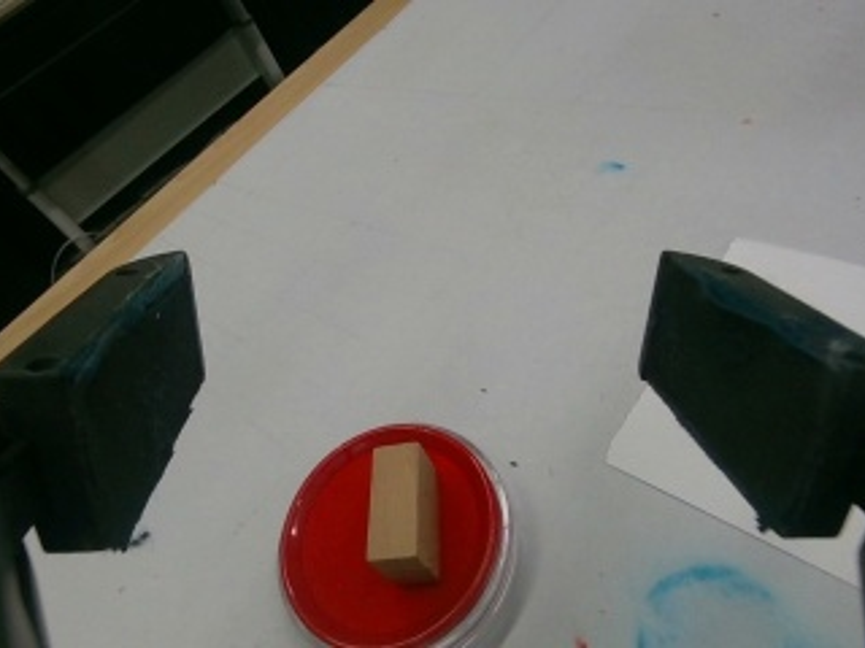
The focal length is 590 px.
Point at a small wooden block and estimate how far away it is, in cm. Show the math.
Position in the image: (401, 495)
Edges: (404, 444), (404, 581)
Size in pixels = 581 - 444 = 137 px
Real size ≈ 3.9 cm
Depth = focal length * real size / size in pixels = 590 * 3.9 / 137 = 16.8 cm
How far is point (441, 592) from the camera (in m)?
0.172
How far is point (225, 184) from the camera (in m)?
0.416
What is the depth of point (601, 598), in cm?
16.8
